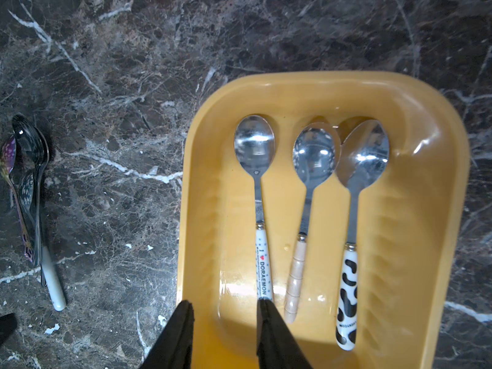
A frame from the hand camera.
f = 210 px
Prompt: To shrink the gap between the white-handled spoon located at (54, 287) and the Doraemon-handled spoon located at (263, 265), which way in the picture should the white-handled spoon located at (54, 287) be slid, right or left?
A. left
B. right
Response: B.

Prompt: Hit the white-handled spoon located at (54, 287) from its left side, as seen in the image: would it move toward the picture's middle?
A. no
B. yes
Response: B.

